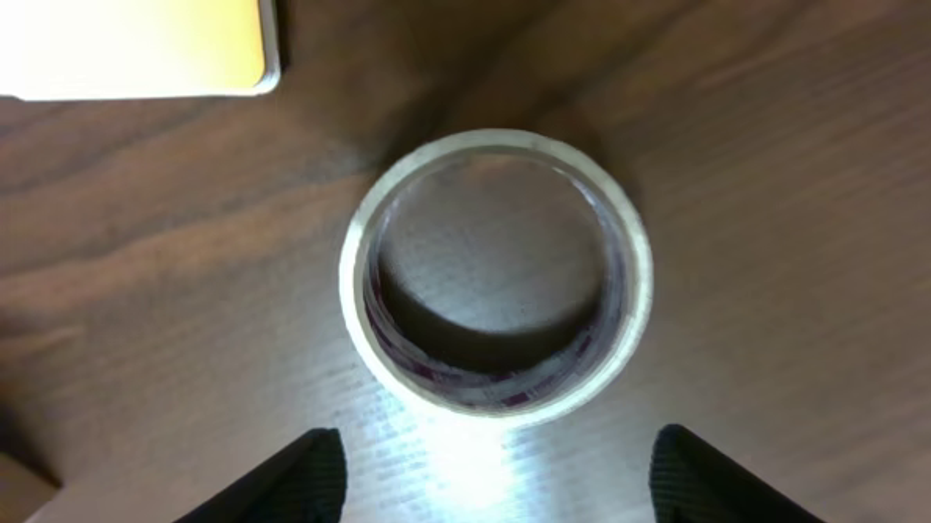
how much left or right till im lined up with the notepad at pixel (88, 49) 10.8 cm left
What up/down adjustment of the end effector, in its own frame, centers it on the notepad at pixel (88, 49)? 7.1 cm up
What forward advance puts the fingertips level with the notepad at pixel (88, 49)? roughly 7.3 cm
